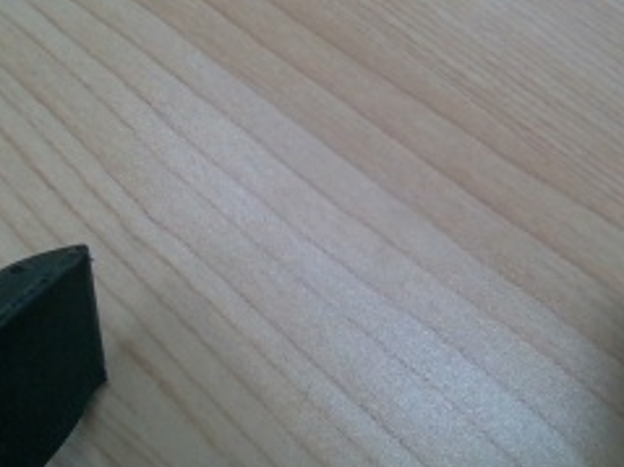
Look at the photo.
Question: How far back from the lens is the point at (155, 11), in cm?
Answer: 13.5 cm

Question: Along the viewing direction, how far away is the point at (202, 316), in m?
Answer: 0.102 m

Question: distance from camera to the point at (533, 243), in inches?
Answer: 4.2 in

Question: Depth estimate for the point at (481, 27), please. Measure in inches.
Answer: 5.1 in

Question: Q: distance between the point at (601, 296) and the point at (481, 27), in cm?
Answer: 6.7 cm

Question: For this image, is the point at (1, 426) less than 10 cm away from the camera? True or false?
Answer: true

